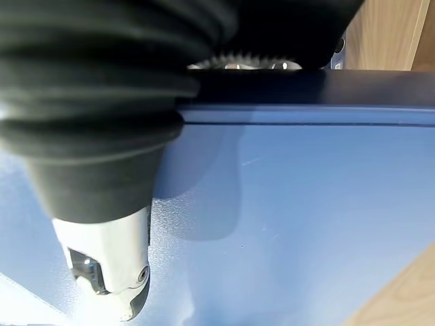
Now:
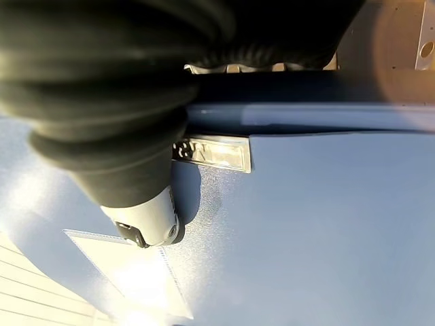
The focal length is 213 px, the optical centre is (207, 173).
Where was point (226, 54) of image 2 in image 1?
on the gripper
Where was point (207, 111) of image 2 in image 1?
moved
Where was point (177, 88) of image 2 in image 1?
on the gripper
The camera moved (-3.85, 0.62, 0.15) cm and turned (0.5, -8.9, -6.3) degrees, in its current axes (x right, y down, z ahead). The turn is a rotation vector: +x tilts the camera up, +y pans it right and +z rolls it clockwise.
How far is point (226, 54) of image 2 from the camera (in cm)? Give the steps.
In image 1: it moves with the camera, so can't triangulate
Estimated depth ≈ 7.9 cm
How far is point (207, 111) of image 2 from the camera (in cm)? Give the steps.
In image 1: it moved, so can't triangulate
Estimated depth ≈ 8.2 cm
